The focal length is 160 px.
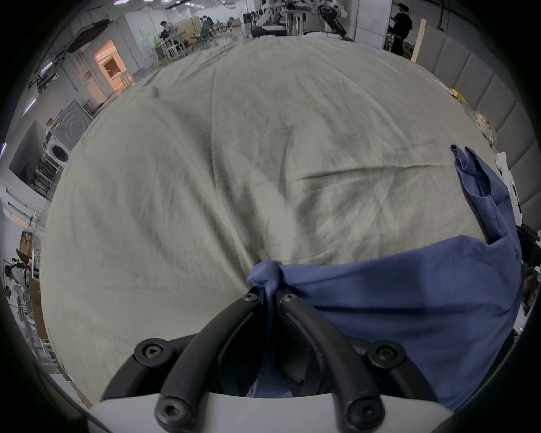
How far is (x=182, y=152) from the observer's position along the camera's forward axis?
125 mm

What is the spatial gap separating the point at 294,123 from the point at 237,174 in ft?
0.237

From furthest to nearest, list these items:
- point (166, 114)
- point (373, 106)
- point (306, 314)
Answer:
1. point (166, 114)
2. point (373, 106)
3. point (306, 314)

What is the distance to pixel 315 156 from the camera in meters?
0.113

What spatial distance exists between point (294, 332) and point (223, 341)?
35 millimetres

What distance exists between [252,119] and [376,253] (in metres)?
0.151

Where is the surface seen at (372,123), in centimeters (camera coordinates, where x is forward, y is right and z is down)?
(12.7, 10.6, -9.7)

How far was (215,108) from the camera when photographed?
148 millimetres

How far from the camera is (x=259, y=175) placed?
110mm

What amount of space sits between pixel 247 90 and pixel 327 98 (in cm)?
9.7

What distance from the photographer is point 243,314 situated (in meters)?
0.071

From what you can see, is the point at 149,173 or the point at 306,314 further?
the point at 149,173

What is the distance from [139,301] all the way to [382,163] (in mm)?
236

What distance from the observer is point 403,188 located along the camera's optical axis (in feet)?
0.328

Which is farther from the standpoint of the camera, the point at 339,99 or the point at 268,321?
the point at 339,99

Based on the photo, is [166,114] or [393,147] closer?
[393,147]

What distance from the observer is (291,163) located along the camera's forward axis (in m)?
0.112

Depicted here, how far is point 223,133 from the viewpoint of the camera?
12.9 cm

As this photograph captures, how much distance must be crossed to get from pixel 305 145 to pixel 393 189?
0.078 meters

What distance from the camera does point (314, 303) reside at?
3.87 inches

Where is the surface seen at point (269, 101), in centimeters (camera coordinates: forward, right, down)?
(14.4, -0.1, -12.4)

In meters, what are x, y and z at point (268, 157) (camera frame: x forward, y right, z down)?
(0.115, -0.002, -0.045)

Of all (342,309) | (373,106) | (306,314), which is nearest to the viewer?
(306,314)
